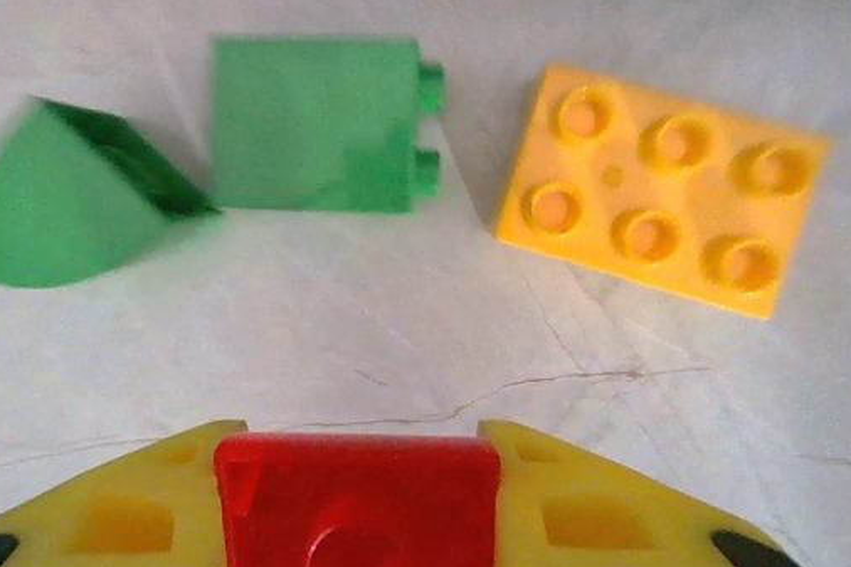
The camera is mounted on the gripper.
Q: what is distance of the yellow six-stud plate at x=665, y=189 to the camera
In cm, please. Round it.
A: 11
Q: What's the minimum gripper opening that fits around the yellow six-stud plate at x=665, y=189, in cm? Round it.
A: 3
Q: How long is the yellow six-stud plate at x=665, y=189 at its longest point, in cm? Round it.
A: 5
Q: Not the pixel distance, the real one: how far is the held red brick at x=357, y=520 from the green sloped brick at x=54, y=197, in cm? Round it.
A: 8
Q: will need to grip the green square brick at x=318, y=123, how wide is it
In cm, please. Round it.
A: 4
